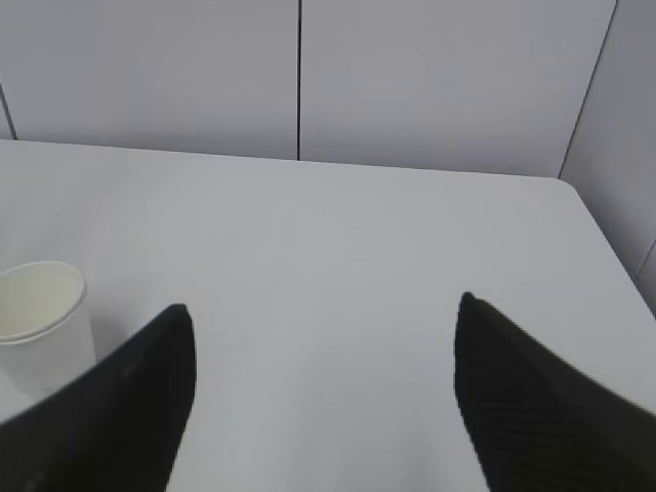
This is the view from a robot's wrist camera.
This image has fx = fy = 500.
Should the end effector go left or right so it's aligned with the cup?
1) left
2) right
1)
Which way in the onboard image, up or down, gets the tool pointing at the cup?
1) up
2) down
2)
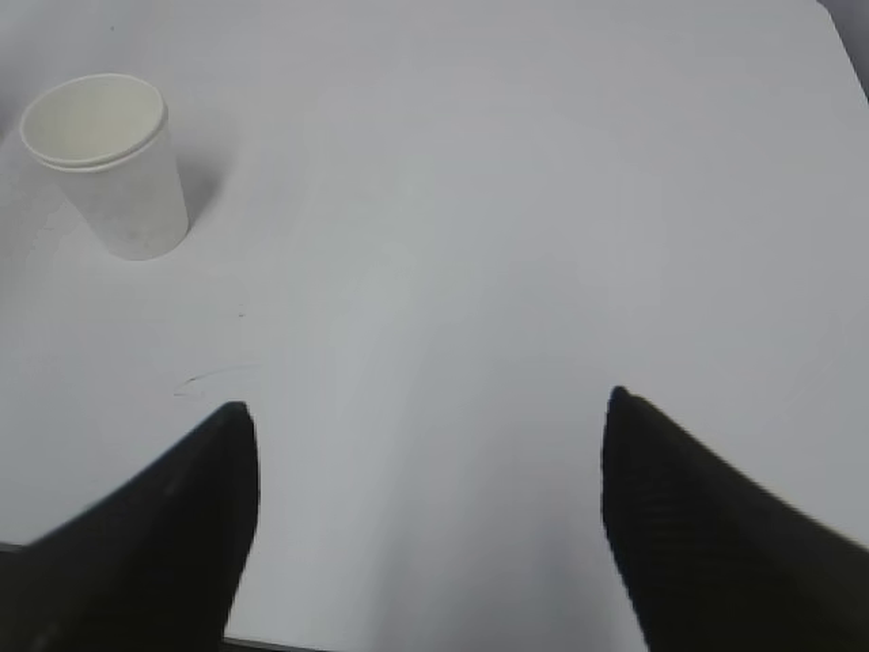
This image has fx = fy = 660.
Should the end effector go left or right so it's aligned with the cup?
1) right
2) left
2)
